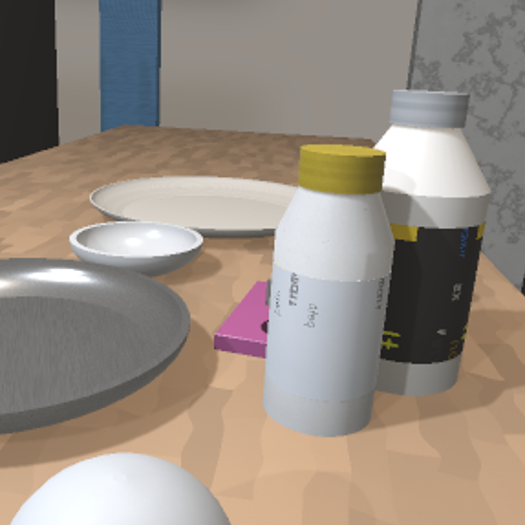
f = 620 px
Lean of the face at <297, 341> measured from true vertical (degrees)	0°
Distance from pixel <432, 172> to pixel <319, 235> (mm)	61 mm
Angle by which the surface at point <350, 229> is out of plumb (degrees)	23°
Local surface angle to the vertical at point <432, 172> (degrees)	33°
